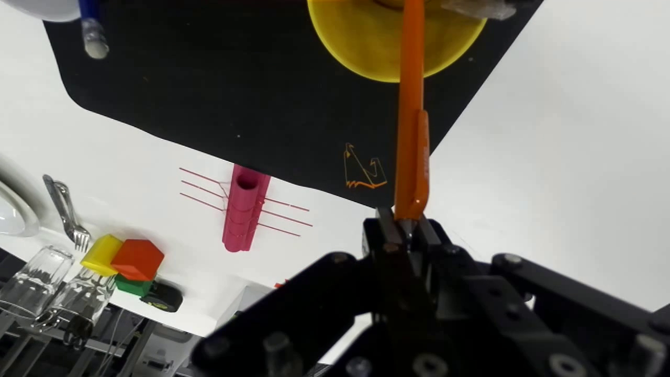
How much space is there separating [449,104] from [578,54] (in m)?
0.09

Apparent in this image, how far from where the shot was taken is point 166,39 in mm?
306

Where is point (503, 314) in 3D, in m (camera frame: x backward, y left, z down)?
(-0.086, -0.042, 0.030)

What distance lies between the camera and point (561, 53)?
0.25m

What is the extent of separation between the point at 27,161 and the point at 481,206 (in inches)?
23.27

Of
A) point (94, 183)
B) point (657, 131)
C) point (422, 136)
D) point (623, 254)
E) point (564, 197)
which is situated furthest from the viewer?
point (94, 183)

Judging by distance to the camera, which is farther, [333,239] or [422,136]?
[333,239]

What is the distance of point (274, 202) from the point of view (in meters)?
0.45

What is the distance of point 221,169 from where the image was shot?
424mm

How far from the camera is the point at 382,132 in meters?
0.33

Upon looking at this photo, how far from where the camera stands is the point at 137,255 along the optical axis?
58.6 cm

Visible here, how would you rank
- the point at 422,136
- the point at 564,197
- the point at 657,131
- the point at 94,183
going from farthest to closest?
the point at 94,183 → the point at 564,197 → the point at 657,131 → the point at 422,136

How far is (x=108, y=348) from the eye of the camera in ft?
9.15

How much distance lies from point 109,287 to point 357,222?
48.5 centimetres

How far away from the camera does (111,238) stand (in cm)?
61.4

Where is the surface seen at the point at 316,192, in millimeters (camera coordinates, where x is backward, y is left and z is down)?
(-422, 15, 6)

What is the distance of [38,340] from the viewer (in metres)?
3.05

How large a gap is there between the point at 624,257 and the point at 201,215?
523mm

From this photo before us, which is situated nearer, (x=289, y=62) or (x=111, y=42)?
(x=289, y=62)

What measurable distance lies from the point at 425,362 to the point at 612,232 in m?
0.41

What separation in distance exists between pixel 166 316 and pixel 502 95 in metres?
0.90

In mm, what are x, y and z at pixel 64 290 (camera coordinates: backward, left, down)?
(-613, 453, 176)

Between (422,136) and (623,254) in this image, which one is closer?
(422,136)
